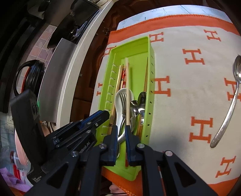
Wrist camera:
Give the depth of the fork at (123, 98) relative to the camera. Answer in cm. Leave out the unit.
19.8

Give the depth of the pale chopstick at (127, 90) relative to the camera. Answer in cm. Leave out the unit.
18.6

Give the depth of point (42, 87) relative to the camera. Answer in cm. Leave out the unit.
24.1

Give the depth of point (191, 81) relative to the camera. Answer in cm. Leave out the unit.
13.3

Give the depth of point (179, 38) relative to the camera. Answer in cm. Leave out the unit.
15.2

Give the depth of point (185, 128) relative to the camera. Answer in cm. Leave out the unit.
13.0

How far off is point (97, 33) from whoever took this picture (cm)? Leave out the unit.
34.9

